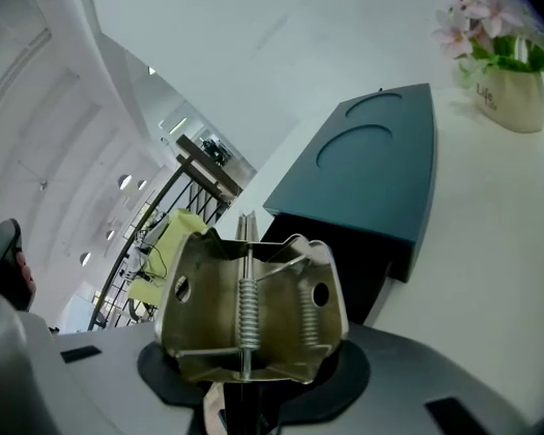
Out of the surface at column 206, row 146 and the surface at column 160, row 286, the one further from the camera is the surface at column 206, row 146.
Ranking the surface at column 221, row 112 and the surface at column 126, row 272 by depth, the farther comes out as the surface at column 126, row 272.
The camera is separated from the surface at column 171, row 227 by 1320 mm.
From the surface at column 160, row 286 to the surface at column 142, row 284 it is 188 mm.
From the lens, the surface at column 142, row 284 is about 1168 mm away.
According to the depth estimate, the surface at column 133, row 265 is 1111 mm from the camera.
